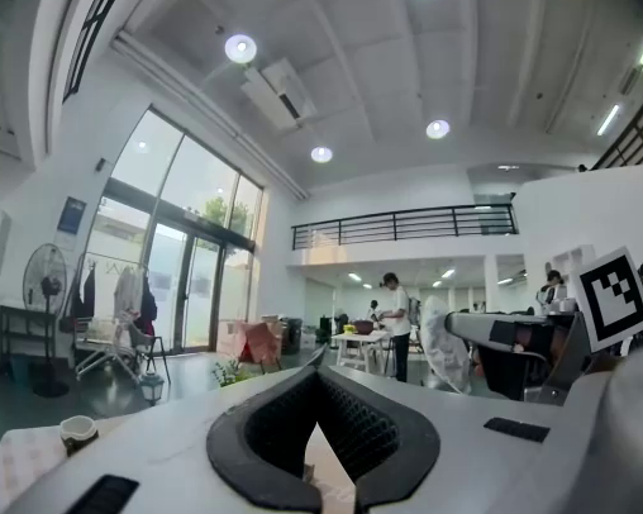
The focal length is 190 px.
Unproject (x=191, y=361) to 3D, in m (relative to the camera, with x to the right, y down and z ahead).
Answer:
(-2.191, 1.734, 2.565)

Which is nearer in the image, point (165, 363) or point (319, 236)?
point (165, 363)

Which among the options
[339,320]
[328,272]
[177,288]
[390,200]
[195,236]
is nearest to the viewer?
[177,288]

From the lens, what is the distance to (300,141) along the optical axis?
16.828 ft

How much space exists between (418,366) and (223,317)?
4372 millimetres

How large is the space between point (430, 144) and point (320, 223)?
389.6 centimetres

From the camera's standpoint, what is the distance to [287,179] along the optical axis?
524.9 cm

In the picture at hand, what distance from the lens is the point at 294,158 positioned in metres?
5.762

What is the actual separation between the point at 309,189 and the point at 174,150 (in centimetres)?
398.0

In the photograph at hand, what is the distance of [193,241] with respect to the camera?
3.319 m

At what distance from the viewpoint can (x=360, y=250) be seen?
15.747ft

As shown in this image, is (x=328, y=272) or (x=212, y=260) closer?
(x=212, y=260)

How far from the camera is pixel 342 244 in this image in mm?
5060

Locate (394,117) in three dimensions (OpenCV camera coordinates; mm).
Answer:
(1853, -3581, 4235)

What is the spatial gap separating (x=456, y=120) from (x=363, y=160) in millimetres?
2785

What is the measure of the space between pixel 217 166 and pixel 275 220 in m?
2.029

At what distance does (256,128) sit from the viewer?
440.6 centimetres

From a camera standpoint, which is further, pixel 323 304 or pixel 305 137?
pixel 323 304

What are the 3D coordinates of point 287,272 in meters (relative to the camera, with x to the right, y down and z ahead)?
(-0.981, 0.460, 5.550)

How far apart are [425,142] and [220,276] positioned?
637.5 cm

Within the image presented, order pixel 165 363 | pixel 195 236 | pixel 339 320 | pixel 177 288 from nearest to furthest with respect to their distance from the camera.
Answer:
1. pixel 165 363
2. pixel 177 288
3. pixel 195 236
4. pixel 339 320

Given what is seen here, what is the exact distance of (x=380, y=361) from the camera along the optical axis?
310.8 cm

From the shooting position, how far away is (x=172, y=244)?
2946 mm
